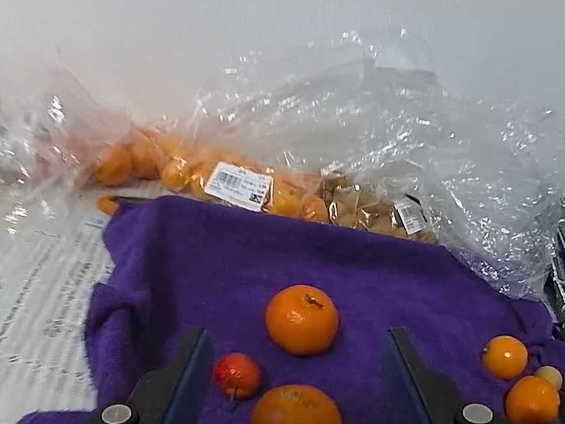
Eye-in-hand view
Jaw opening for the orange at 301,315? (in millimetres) 42 millimetres.
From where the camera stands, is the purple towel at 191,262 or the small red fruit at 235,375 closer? The small red fruit.
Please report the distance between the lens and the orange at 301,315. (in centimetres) 22.4 centimetres.
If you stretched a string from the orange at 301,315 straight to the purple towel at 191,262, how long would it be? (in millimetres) 97 millimetres.
